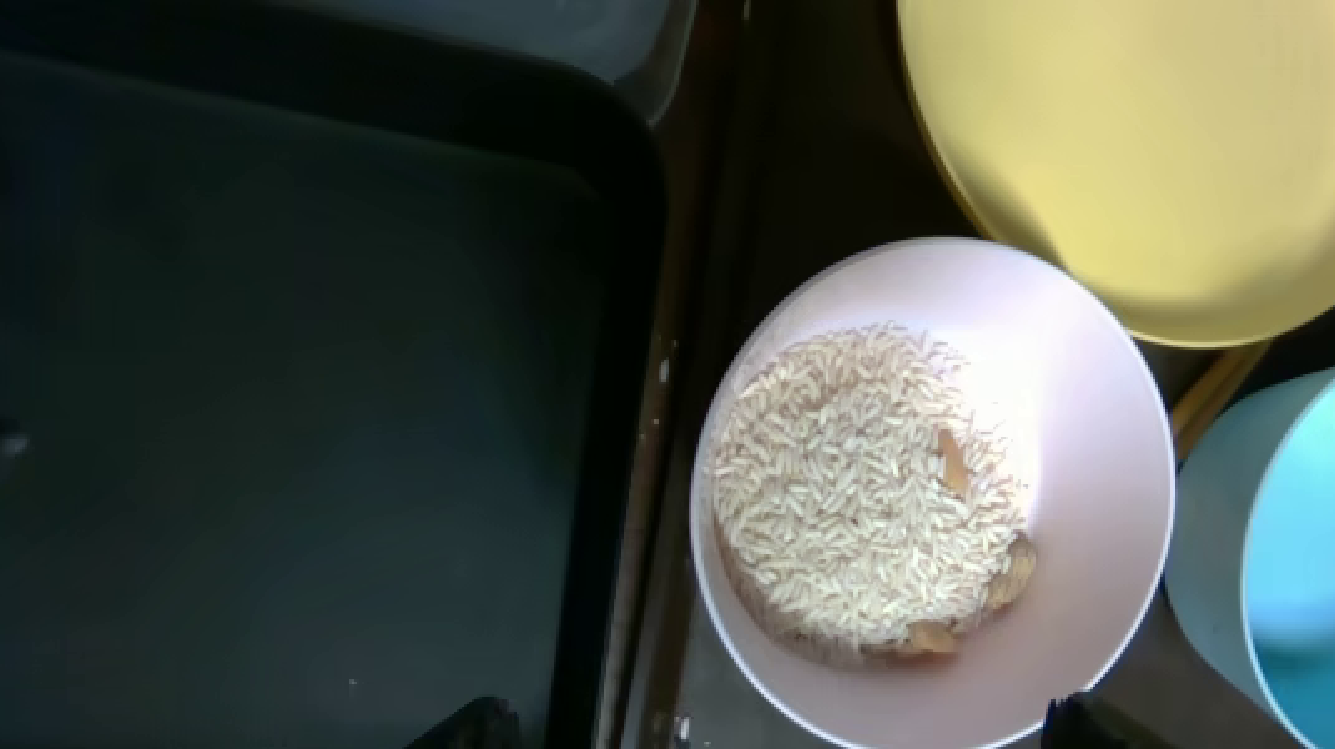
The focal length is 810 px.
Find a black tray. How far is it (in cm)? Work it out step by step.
Position in the image: (320, 213)
Endpoints: (29, 446), (632, 449)
Size in pixels = √((632 - 29)² + (449 - 446)²) = 603 px
Real size ≈ 13.5 cm
Distance = focal length · real size / size in pixels = 810 · 13.5 / 603 = 18.1 cm
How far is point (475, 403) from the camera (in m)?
0.203
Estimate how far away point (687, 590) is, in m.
0.218
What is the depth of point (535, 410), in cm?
20.7
